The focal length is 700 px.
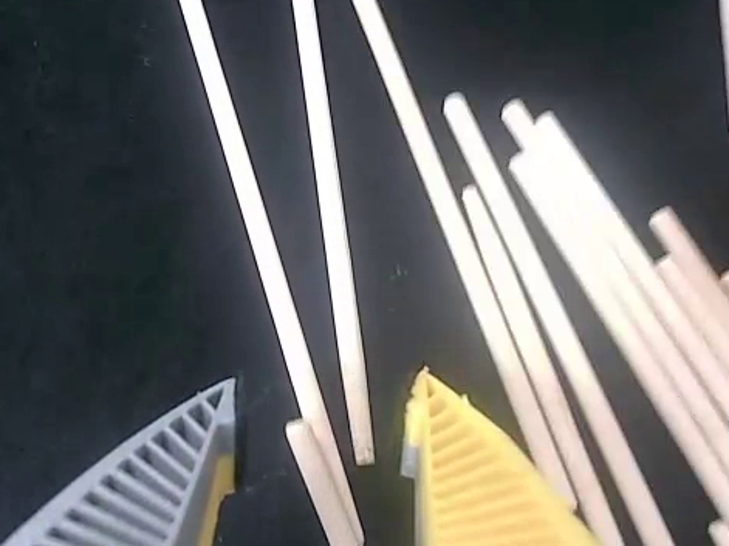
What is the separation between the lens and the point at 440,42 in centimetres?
19.3

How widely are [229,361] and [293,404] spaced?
0.019 metres

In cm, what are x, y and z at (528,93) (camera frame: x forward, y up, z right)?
(18.9, 4.7, 4.3)

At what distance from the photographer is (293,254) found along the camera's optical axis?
176mm

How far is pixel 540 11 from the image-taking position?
0.196m

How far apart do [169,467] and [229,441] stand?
1.6 centimetres

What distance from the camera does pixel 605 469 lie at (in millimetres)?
164

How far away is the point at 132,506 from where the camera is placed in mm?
92

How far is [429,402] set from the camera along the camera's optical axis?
4.93 inches

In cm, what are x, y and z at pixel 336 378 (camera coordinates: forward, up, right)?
(16.8, -2.5, -0.7)

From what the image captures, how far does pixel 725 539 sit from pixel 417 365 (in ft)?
0.252

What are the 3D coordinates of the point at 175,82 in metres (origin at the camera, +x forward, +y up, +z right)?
(0.187, 0.051, -0.051)

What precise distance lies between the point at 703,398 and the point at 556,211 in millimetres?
56

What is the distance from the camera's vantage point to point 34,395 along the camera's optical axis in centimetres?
16.3

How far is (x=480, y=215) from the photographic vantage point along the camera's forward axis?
0.588 ft

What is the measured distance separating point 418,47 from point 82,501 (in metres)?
0.146

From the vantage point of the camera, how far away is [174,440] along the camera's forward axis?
10.7 cm

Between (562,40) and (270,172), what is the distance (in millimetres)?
86
